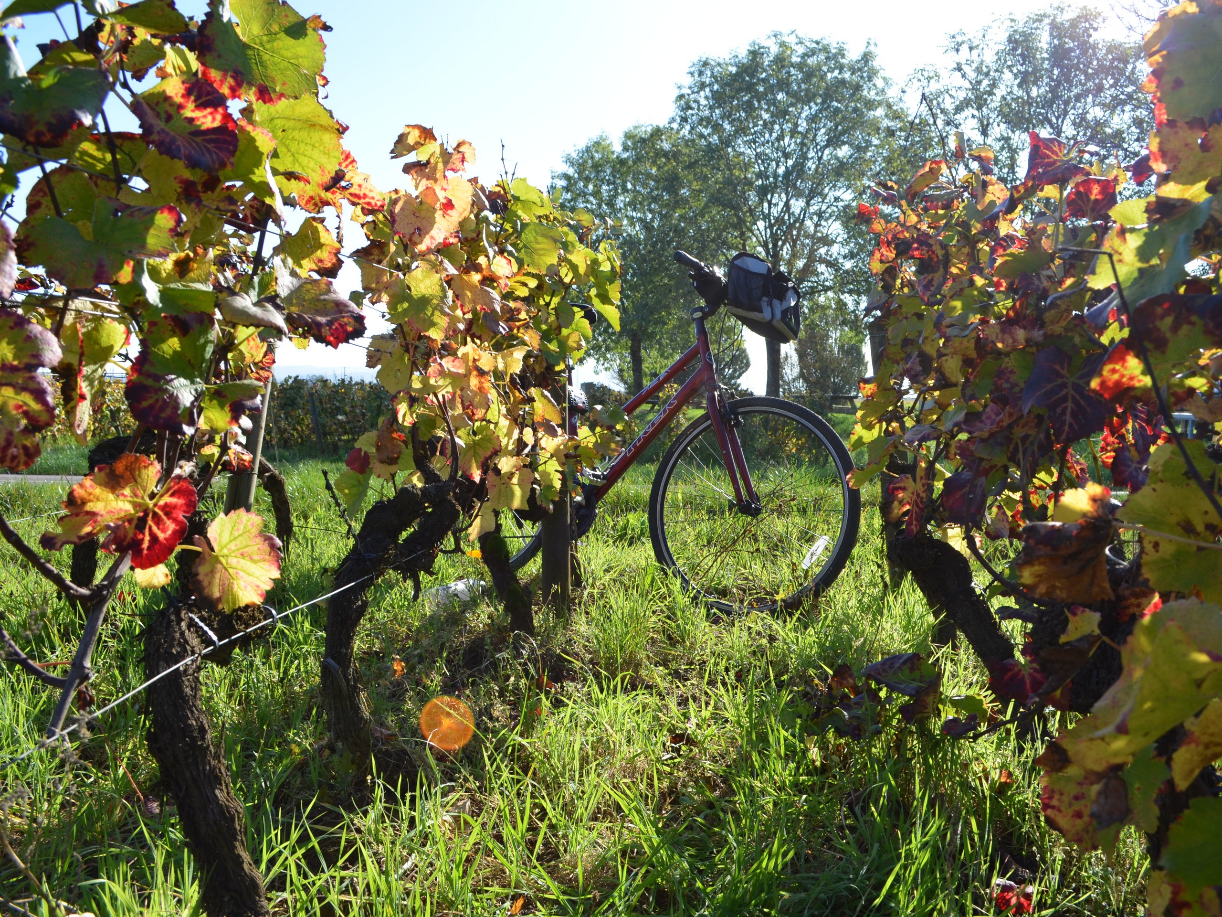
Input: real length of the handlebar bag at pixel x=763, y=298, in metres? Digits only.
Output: 0.33
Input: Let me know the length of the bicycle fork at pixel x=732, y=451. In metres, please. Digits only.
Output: 0.44
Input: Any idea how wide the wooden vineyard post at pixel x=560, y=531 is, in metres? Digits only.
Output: 0.09
